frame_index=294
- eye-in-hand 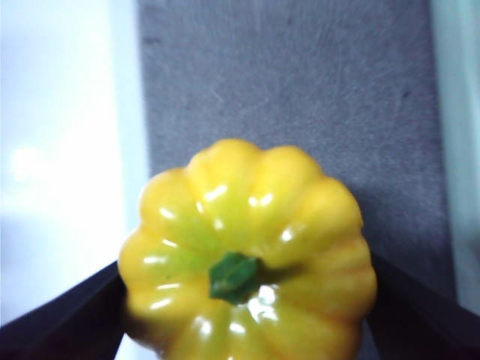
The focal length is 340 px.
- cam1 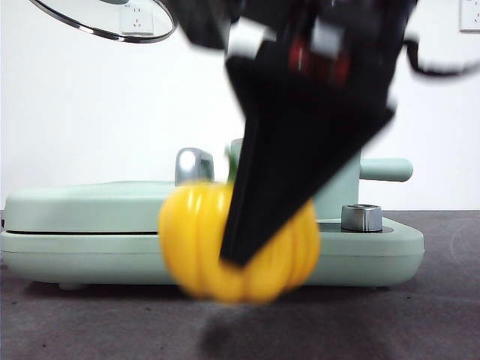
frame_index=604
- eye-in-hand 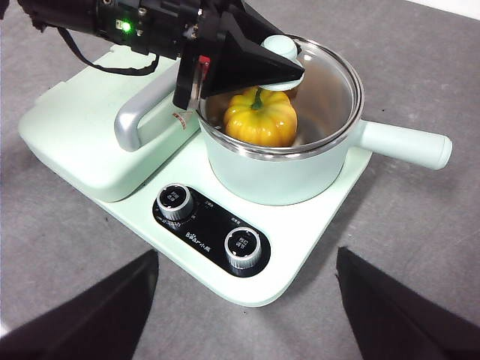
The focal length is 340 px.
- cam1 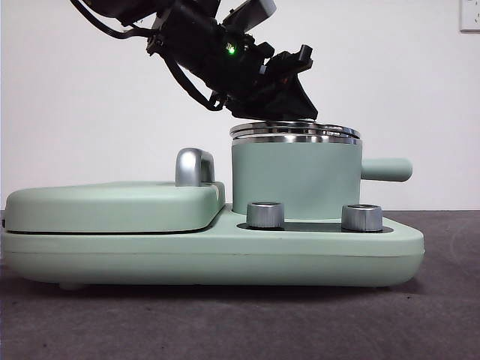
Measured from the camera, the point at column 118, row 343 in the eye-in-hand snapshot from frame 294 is 106 millimeters away.
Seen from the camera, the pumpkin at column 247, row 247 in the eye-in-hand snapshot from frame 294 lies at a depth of 91 millimeters.
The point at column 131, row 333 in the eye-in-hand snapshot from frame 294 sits 91 millimeters from the camera.
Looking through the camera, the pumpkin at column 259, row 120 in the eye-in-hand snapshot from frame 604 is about 347 millimeters away.
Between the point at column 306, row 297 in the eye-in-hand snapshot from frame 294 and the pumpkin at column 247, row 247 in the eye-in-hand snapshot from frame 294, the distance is 20 millimeters.
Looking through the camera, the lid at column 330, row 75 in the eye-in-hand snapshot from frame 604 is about 336 millimeters away.
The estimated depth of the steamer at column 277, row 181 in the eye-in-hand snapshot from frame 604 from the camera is 309 millimeters.
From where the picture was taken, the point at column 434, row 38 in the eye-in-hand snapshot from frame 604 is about 580 millimeters away.
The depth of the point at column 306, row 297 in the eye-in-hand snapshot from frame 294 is 88 millimeters.
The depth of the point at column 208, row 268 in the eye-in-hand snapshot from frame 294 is 92 millimeters.
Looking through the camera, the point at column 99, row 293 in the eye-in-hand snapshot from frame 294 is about 93 millimeters away.
